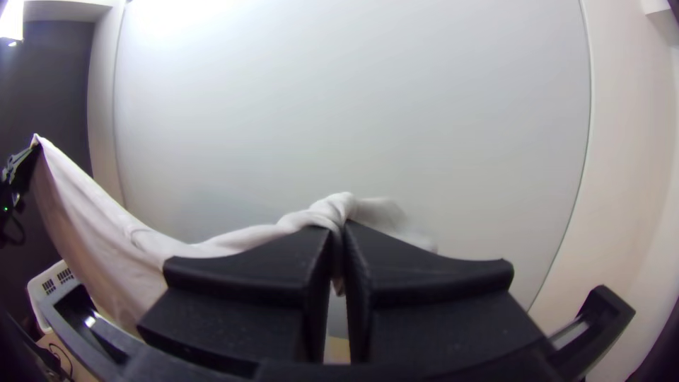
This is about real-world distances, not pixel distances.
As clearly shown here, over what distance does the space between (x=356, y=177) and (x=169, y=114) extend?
66.2cm

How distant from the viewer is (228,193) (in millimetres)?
677

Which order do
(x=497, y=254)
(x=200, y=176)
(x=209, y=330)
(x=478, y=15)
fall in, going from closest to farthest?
(x=209, y=330), (x=478, y=15), (x=497, y=254), (x=200, y=176)

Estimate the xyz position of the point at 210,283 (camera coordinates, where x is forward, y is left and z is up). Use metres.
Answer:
(0.036, 0.024, -0.022)

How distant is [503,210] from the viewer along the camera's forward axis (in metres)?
0.515

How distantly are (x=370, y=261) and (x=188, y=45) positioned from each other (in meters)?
0.837

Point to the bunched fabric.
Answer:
[241, 239]

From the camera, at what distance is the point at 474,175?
1.690 feet

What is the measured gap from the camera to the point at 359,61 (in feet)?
1.685

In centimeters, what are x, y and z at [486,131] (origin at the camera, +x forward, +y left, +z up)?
(48.6, -33.9, 7.0)

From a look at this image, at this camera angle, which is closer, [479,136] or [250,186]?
[479,136]

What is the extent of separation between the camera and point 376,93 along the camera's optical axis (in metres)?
0.523

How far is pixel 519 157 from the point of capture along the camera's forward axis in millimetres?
478

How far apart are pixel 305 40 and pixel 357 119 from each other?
0.752ft

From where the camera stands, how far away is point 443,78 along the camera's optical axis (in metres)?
0.482

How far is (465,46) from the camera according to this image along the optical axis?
451 mm

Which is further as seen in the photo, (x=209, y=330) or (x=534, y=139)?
(x=534, y=139)

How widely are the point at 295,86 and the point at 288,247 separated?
54.4 cm
